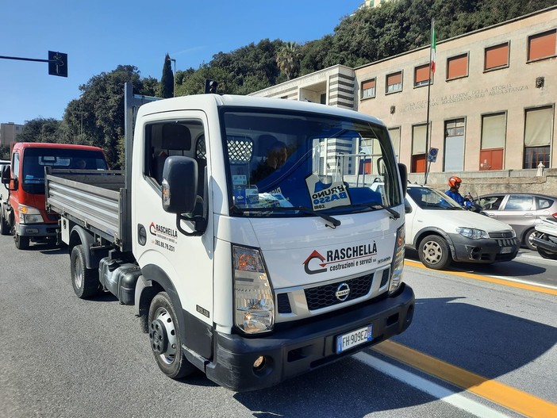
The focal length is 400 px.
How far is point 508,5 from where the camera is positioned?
135ft

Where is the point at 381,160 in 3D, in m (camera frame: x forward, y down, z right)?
(3.63, -0.44, 0.93)

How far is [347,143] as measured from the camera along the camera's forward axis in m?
3.42

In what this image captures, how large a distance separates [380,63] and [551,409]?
33.2 meters

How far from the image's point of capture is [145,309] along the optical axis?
3.60 meters

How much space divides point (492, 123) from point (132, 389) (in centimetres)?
2849

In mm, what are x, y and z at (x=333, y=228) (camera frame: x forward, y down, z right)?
(2822, 140, 388)

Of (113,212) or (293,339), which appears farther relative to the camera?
(113,212)

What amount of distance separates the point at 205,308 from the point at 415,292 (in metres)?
4.08

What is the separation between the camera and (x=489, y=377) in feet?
11.1

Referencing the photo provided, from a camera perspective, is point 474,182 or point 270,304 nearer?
point 270,304

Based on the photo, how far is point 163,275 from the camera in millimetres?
3115

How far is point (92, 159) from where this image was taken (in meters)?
9.14

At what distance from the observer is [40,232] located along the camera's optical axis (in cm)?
827

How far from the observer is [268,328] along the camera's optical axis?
2574 mm

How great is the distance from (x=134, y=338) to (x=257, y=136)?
2.68 metres

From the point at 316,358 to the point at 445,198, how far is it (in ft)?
21.8

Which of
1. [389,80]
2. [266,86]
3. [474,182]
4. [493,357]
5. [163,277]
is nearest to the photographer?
[163,277]

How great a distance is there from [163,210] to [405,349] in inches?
104

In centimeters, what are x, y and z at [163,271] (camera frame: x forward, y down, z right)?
(313, 49, -89)

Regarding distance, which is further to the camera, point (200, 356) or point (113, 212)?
point (113, 212)

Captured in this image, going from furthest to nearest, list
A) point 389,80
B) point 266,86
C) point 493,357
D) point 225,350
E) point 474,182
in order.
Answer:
point 266,86
point 389,80
point 474,182
point 493,357
point 225,350

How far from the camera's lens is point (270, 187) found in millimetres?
2789
